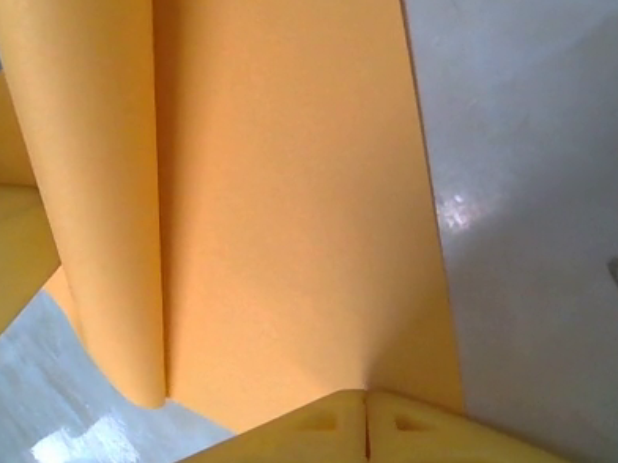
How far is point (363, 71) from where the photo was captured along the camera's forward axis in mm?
70

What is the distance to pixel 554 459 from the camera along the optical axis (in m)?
0.070

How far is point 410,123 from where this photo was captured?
2.68 inches

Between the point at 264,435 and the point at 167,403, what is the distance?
3.08 inches

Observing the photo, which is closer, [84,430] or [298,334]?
[298,334]

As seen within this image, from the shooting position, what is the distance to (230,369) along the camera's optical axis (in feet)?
0.396

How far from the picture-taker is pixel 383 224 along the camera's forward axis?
7.7 centimetres

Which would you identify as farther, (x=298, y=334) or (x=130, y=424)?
(x=130, y=424)

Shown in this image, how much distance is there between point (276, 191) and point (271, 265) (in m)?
0.014

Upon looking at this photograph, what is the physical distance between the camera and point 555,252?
0.204 feet

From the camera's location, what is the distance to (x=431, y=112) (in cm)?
6.6

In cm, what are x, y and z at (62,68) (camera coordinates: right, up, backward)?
(-3.0, 2.0, -7.8)

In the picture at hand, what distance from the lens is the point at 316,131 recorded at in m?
0.079

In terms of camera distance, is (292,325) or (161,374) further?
(161,374)

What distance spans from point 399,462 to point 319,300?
0.028 meters

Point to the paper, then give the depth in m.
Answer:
(267, 120), 0.084 m

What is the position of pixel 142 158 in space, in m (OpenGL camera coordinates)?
(-0.024, 0.011, -0.094)

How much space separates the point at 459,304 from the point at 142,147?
5.1 centimetres
